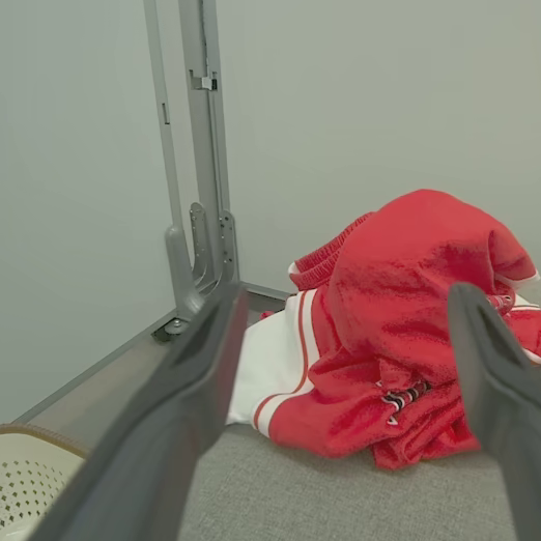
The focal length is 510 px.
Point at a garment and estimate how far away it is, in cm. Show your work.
Pixel: (347, 388)
Opposite edges: (297, 447), (507, 229)
Span in the image = sqrt((507 - 297)^2 + (447 - 229)^2) = 303 px
Actual span: about 18.5 cm
Depth = focal length * actual span / span in the image = 510 * 18.5 / 303 = 31.1 cm
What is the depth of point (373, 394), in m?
0.300
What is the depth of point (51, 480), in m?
0.627
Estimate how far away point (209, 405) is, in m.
0.082
